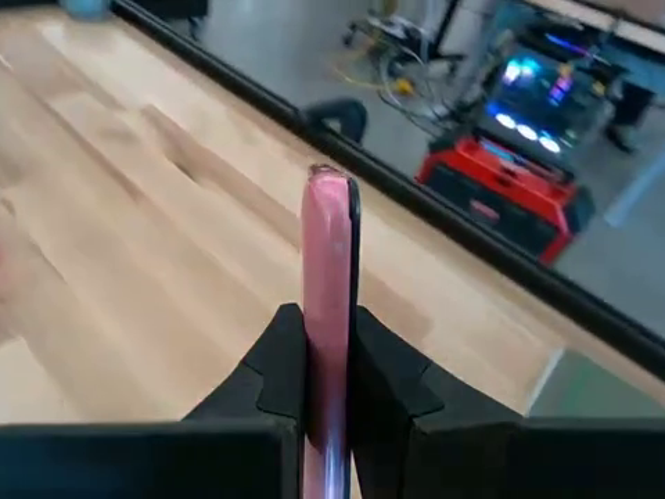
**distance from fingertips to the pink phone at [330, 208]? A rough figure will do. Tell me briefly.**
That's about 2 inches.

